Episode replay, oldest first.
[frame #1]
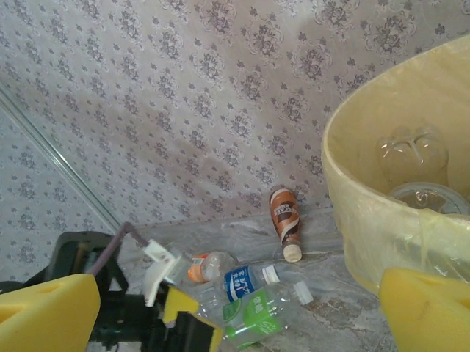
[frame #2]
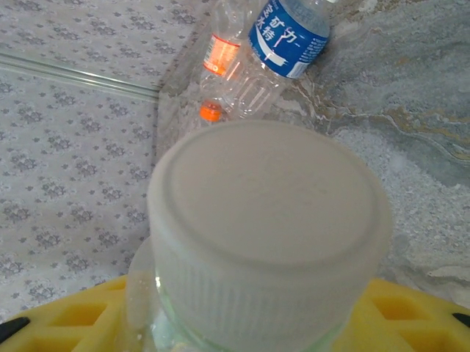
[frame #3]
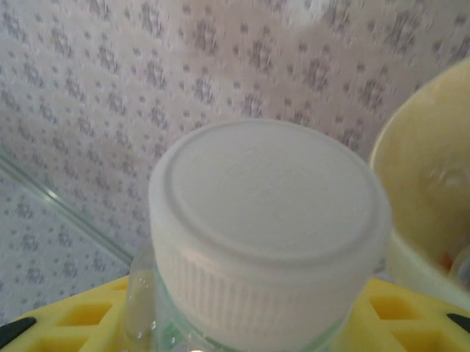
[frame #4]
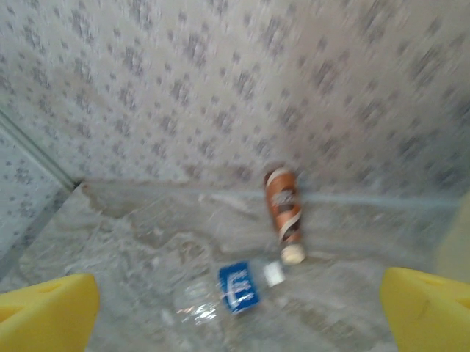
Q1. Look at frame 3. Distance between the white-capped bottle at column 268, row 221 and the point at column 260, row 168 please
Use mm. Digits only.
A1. 14

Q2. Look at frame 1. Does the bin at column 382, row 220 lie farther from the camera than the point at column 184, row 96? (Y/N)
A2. N.

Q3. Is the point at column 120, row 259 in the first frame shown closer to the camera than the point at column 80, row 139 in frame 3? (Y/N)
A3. N.

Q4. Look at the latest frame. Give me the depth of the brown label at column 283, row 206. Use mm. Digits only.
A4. 478

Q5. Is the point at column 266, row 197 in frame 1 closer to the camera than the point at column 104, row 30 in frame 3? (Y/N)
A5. N.

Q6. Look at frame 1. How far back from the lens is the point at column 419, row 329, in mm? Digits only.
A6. 74

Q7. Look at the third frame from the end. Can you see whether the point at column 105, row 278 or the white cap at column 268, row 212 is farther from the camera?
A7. point at column 105, row 278

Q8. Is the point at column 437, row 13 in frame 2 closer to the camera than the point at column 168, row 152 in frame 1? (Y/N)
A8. Y.

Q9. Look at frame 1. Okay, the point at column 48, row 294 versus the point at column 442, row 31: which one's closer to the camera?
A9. point at column 48, row 294

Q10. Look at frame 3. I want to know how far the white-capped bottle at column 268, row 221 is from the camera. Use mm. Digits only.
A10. 56

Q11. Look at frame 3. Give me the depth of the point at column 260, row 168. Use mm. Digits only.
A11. 65

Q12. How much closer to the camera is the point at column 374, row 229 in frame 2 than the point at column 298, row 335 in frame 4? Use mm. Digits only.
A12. 335

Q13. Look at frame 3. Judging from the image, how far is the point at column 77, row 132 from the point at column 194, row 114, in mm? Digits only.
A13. 294

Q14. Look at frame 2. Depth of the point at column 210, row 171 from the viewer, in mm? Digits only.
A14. 62

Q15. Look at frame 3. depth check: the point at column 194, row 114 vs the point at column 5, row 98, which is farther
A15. point at column 5, row 98

